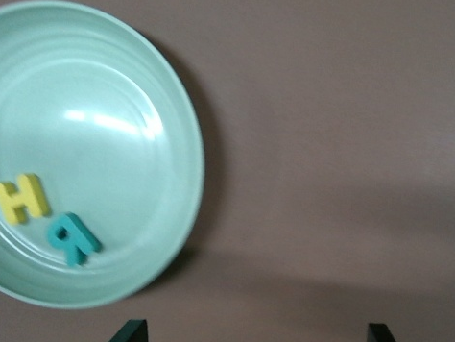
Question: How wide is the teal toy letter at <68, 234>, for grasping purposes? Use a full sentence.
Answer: The span of the teal toy letter at <68, 234> from edge to edge is 3.2 centimeters.

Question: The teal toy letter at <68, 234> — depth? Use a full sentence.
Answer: The image puts the teal toy letter at <68, 234> at a depth of 26.9 centimeters.

